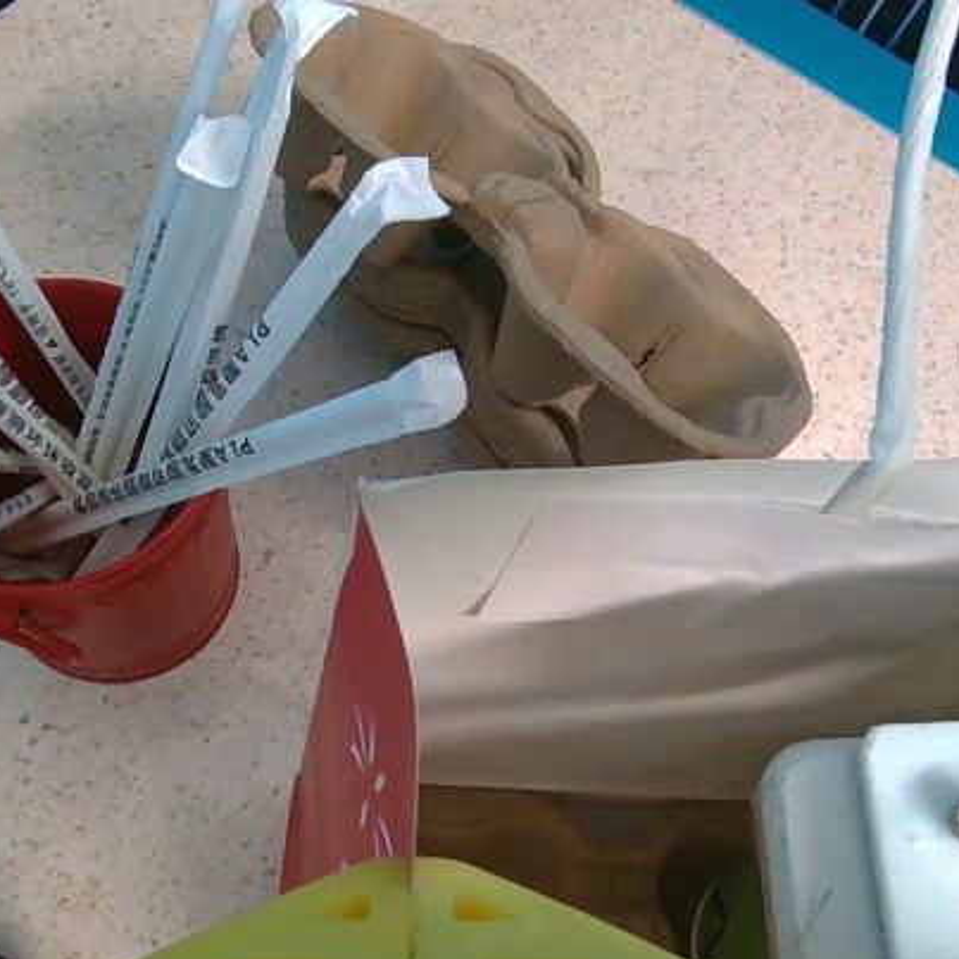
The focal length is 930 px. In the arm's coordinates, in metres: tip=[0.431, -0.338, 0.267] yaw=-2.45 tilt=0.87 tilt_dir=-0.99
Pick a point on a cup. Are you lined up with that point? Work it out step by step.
Cup: at (132, 619)
Going straight down, the gripper lands at: (322, 938)
Gap right in the image ≈ -0.064 m
Gap up in the image ≈ 0.088 m
Image right, in the arm's axes = (cos(yaw), sin(yaw)) = (cos(-2.45), sin(-2.45)) = (-0.770, -0.638)
Image up, in the arm's axes = (-sin(yaw), cos(yaw)) = (0.638, -0.770)
Move = gap right · image right + gap up · image up = -0.064 · (-0.770, -0.638) + 0.088 · (0.638, -0.770) = (0.105, -0.027) m
New position = tip + move = (0.431, -0.338) + (0.105, -0.027) = (0.536, -0.365) m
Length of the move = √(0.105² + (-0.027)²) = 0.108 m
Lined up (within 0.02 m)? 0.108 ≥ 0.02, so no
